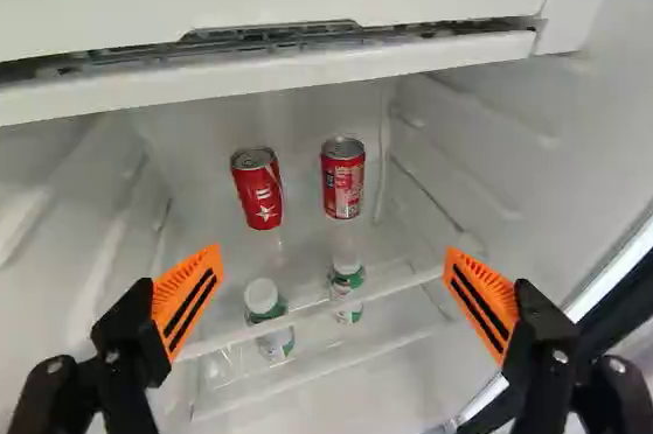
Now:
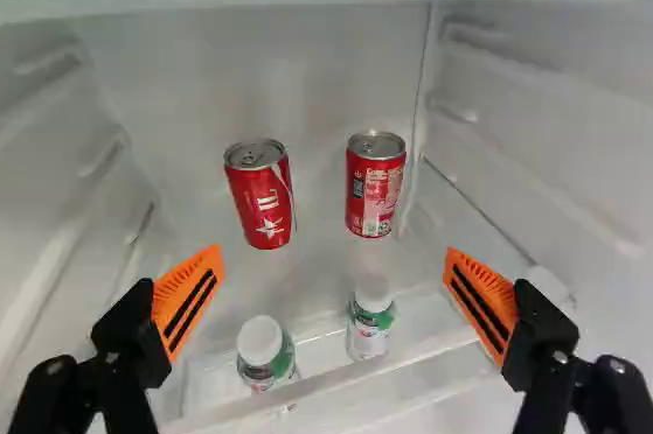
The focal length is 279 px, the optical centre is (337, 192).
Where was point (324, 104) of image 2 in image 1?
[305, 115]
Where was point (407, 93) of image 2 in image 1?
[372, 103]
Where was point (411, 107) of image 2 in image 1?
[377, 114]
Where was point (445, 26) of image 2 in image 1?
hidden
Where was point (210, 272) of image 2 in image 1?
on the gripper
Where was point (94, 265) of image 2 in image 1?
[139, 243]
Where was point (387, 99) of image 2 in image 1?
[356, 109]
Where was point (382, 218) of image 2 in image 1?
[350, 203]
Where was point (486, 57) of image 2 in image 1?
[424, 78]
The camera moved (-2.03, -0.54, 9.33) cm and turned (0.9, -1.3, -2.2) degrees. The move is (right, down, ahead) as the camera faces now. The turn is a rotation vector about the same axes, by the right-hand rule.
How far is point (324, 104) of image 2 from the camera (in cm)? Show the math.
Same point in image 1: (305, 115)
Lens distortion: small
Corrected for the turn = (305, 115) rotated by (-0.9, 1.3, 2.2) degrees = (314, 119)
Parallax in y = 119 - 104 = 15 px
Pixels from centre = 119 - 192 = -73 px
Depth = (focal length * move down - pixels from centre * move ahead) / parallax = (279 * (-0.54) - (-73) * 9.33) / 15 = (-150.66 - (-681.09)) / 15 = 530.43 / 15 = 35.4 cm
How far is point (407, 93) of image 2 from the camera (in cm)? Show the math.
Same point in image 1: (372, 103)
Lens distortion: small
Corrected for the turn = (372, 103) rotated by (-0.9, 1.3, 2.2) degrees = (382, 109)
Parallax in x = 382 - 407 = -25 px
Pixels from centre = 382 - 337 = 45 px
Depth = (focal length * move right - pixels from centre * move ahead) / parallax = (279 * (-2.03) - 45 * 9.33) / (-25) = (-566.37 - 419.85) / (-25) = -986.22 / (-25) = 39.4 cm
